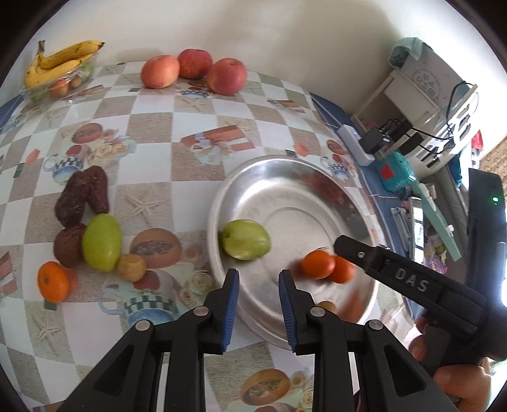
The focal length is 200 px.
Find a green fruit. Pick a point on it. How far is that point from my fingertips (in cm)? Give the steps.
Where the fingertips would meet: at (256, 273), depth ≈ 13.1 cm
Green fruit: at (246, 239), depth ≈ 16.4 cm
Ahead = object depth - fingertip depth = 16.4 - 13.1 = 3.3 cm
Right of the fingertips ≈ -0.9 cm
Down from the fingertips ≈ -2.0 cm
Distance = √(ahead² + right² + down²) = √(3.3² + (-0.9)² + (-2.0)²) = 4.0 cm
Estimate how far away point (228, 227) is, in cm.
16.5
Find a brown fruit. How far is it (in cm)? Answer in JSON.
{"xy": [131, 268], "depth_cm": 12.8}
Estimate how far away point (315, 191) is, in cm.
26.5
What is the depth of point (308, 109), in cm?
40.8
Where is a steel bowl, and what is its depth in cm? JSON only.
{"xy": [285, 177], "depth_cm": 24.7}
